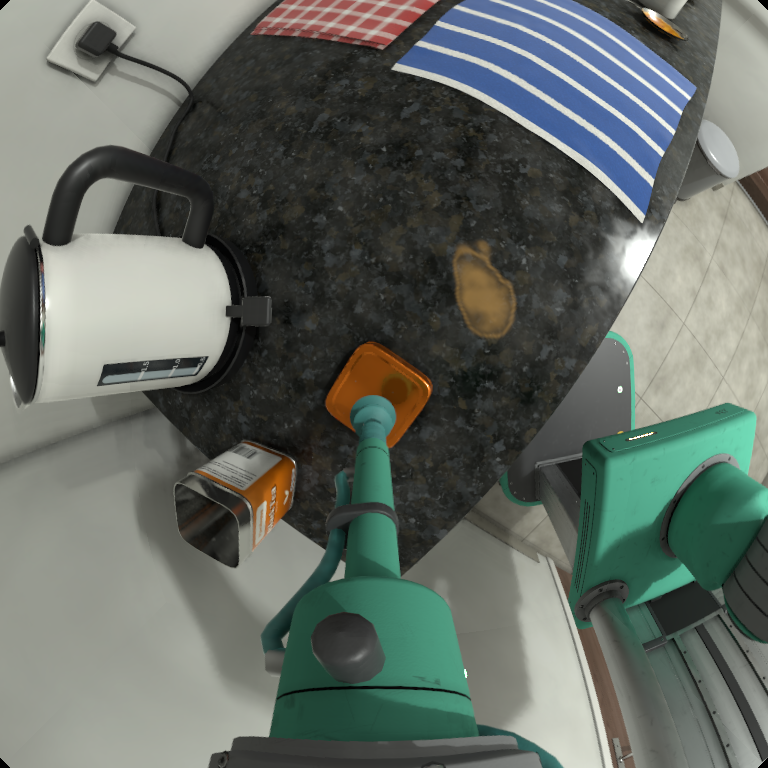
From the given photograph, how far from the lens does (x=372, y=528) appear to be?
0.10 metres

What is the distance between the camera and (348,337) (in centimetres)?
29.3

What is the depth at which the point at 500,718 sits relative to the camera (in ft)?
1.32

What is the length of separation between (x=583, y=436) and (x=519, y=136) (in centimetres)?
91.5

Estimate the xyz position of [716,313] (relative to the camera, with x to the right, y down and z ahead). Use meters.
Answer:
(1.521, -0.323, 0.887)

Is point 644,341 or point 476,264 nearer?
point 476,264

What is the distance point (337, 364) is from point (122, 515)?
0.52 metres

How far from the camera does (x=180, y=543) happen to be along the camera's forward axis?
461 millimetres

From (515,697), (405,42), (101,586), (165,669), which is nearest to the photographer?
(405,42)

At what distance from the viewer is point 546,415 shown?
27.2cm

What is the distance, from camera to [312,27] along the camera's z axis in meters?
0.22

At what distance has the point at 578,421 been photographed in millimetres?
873

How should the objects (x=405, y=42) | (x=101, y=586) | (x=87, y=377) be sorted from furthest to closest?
(x=101, y=586)
(x=405, y=42)
(x=87, y=377)

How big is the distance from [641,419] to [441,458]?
1286mm

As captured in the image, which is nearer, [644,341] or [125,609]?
[125,609]

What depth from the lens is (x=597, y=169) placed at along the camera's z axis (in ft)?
0.70

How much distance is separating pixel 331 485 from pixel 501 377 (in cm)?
20.2

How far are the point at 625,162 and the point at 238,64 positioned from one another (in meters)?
0.49

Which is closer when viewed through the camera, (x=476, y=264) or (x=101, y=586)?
(x=476, y=264)

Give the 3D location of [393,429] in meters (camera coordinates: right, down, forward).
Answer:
(0.008, 0.040, 0.283)

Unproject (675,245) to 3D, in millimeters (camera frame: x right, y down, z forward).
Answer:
(1248, -593, 889)

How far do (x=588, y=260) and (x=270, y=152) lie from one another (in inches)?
13.38

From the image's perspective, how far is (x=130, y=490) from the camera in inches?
18.51
